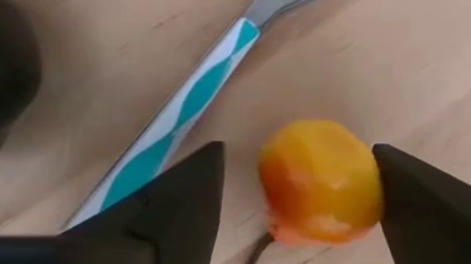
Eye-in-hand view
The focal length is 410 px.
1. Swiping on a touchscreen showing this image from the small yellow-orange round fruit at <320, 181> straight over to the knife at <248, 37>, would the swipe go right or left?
Left
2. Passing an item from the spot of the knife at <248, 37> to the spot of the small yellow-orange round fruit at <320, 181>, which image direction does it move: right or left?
Right
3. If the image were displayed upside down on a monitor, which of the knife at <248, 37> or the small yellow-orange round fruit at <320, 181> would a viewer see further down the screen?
The knife
